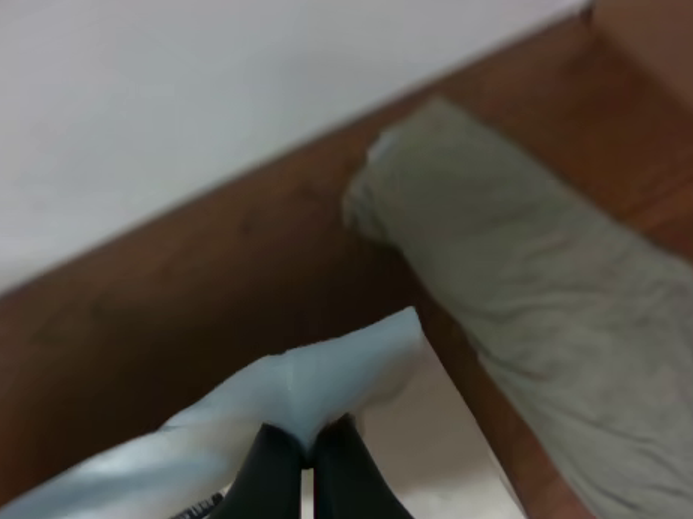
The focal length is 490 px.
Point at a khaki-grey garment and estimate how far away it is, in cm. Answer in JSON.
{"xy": [635, 360], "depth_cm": 45.8}
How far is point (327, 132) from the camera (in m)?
0.70
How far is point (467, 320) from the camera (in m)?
0.52
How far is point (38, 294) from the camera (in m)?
0.72
